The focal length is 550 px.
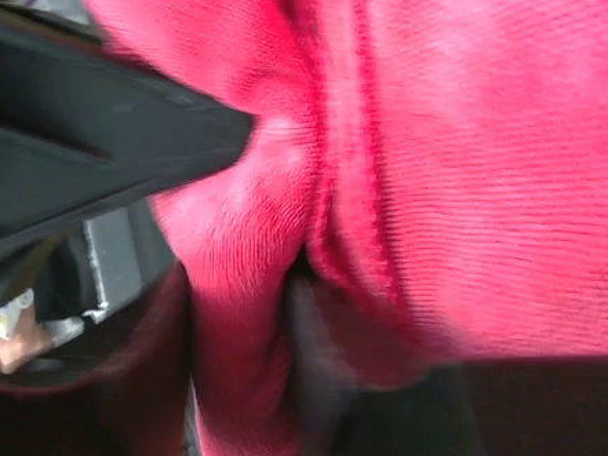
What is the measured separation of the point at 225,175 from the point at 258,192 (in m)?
0.01

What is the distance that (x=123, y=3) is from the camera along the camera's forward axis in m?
0.11

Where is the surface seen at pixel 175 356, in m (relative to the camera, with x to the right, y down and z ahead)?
(-0.026, 0.026, 0.112)

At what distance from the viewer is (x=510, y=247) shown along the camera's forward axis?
92 mm

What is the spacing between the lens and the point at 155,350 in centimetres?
9.1

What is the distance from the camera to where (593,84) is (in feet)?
0.27

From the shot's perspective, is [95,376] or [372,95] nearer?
[95,376]

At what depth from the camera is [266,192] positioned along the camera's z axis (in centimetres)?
10.9

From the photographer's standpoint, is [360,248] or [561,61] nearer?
[561,61]

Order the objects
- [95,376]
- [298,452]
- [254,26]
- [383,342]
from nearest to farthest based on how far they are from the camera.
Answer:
[95,376] → [383,342] → [254,26] → [298,452]

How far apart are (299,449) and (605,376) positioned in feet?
0.34

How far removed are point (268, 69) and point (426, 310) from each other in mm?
57

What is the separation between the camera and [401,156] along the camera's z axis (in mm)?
103

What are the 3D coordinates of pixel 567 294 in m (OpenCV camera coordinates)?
(0.041, 0.010, 0.088)

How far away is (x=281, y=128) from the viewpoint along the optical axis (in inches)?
4.36

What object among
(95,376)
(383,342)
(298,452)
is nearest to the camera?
(95,376)

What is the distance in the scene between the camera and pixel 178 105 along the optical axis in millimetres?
117

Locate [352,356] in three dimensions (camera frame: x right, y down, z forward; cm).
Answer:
(0.7, 1.8, 7.9)

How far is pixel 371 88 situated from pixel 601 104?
0.04 meters

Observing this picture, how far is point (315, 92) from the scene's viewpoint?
11.1 centimetres

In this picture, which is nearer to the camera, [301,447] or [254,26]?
[254,26]
